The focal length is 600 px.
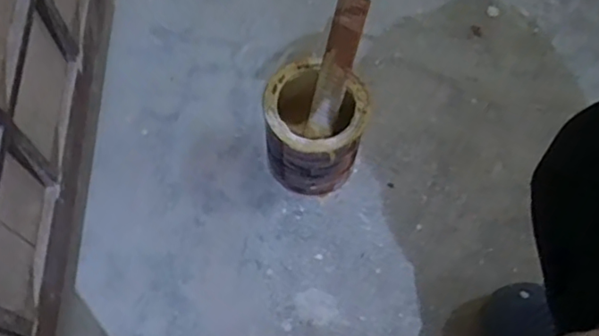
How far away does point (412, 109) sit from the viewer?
2.412 feet

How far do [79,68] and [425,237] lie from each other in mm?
427

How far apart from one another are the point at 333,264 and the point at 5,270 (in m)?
0.329

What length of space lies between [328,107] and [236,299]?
8.99 inches

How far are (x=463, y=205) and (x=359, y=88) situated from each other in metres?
0.207

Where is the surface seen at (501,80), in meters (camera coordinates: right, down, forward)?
(0.250, -0.108, 0.762)

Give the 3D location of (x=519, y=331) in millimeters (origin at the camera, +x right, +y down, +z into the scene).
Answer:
(220, 163, 604)

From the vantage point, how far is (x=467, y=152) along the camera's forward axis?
0.727 metres

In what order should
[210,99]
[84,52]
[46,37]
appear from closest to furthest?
1. [46,37]
2. [84,52]
3. [210,99]

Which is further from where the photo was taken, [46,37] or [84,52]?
[84,52]

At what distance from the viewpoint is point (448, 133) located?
730 mm

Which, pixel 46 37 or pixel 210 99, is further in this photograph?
pixel 210 99

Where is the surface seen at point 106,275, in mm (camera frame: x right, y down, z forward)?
(-213, 119, 655)

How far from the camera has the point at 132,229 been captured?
2.208ft

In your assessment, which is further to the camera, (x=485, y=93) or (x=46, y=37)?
(x=485, y=93)

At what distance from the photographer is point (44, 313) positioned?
560 millimetres

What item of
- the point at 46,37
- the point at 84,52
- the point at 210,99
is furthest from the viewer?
the point at 210,99

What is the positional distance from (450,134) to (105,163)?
16.17 inches

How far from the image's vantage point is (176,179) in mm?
697

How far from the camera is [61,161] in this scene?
615 millimetres

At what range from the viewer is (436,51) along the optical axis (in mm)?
765

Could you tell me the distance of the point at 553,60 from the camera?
788mm

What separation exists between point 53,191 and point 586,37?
2.209 feet
